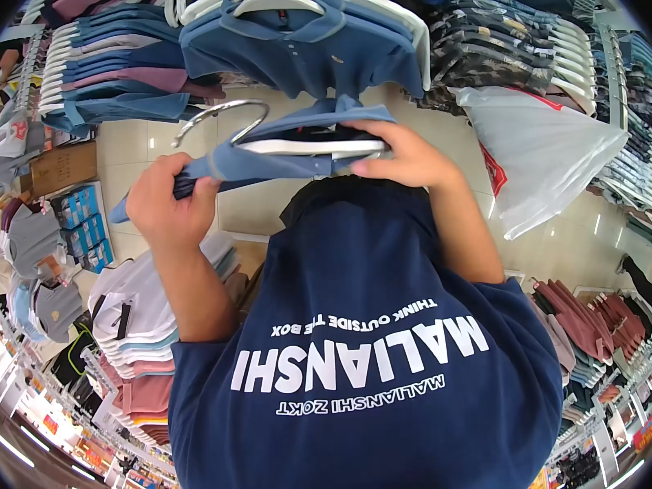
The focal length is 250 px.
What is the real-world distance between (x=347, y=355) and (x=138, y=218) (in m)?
0.215

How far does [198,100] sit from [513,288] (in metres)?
1.162

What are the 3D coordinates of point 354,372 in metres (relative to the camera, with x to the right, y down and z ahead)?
(0.023, 0.103, 0.184)

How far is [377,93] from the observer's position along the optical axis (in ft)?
3.629

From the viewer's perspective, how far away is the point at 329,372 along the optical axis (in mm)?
178

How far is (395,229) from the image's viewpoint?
348mm

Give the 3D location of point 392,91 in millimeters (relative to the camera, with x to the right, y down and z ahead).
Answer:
(345, -790, 1097)

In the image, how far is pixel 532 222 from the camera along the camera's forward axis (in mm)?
376

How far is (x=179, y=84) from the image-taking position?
485mm

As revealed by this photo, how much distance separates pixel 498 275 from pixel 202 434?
426mm

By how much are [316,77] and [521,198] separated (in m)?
0.654

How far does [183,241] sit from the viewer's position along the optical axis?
212mm

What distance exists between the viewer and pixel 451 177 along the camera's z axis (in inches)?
11.25

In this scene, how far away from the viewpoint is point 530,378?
14.4cm

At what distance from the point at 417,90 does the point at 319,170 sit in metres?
0.431

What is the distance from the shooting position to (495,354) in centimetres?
17.2

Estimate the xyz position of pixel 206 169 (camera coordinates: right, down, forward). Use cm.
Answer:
(-9.1, -5.8, 17.1)
